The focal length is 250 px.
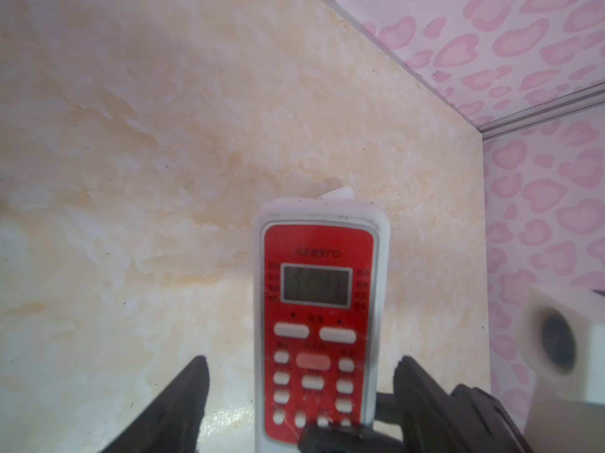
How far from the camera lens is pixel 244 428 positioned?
0.779 ft

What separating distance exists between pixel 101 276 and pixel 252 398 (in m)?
0.17

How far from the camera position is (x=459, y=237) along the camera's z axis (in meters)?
0.53

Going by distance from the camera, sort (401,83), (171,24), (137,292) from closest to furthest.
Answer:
(137,292) → (171,24) → (401,83)

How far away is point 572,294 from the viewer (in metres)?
0.10

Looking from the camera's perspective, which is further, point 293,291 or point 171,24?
point 171,24

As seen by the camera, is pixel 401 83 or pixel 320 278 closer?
pixel 320 278

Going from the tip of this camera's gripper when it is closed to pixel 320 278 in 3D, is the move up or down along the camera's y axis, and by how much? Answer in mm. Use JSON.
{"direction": "up", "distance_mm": 32}

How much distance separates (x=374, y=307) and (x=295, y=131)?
0.803 ft

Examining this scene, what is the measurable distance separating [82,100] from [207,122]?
9.0cm

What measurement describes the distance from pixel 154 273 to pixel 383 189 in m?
0.32

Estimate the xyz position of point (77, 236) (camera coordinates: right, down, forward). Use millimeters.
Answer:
(-160, 7, 179)

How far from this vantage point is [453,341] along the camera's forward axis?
48.7cm

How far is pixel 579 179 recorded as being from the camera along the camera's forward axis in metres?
0.54

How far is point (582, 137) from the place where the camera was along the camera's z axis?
1.795 feet

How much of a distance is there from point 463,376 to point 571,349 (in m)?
0.52

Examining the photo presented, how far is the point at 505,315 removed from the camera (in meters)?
0.61

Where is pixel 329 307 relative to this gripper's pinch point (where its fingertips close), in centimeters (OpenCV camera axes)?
(1.2, -2.1, 0.7)

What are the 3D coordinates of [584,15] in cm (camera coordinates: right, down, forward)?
(42.7, -30.0, 38.7)

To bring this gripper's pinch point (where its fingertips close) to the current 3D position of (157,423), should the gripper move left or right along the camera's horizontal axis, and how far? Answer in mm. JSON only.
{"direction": "left", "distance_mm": 35}

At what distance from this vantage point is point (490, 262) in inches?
25.67

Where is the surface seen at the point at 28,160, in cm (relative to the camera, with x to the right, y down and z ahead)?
(-18.3, -4.1, 16.7)

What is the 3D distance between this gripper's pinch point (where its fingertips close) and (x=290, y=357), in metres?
0.01

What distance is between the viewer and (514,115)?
0.62m

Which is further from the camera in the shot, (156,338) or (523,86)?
(523,86)

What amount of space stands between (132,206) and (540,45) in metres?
0.66

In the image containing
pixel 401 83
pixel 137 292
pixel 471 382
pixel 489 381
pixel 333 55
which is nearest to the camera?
pixel 137 292
